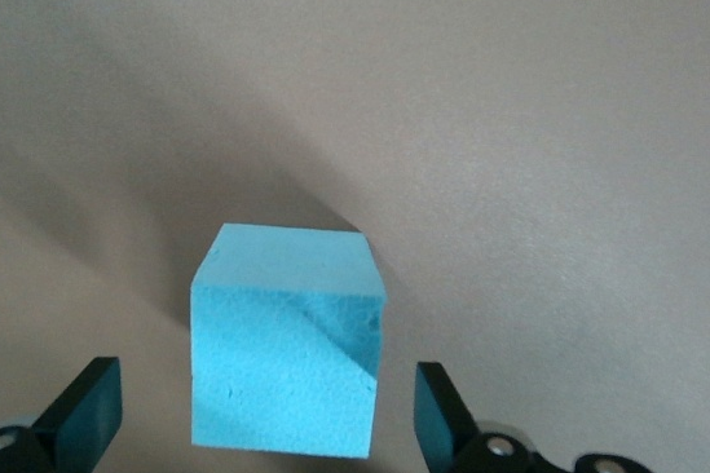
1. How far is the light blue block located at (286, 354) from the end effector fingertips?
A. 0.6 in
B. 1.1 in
A
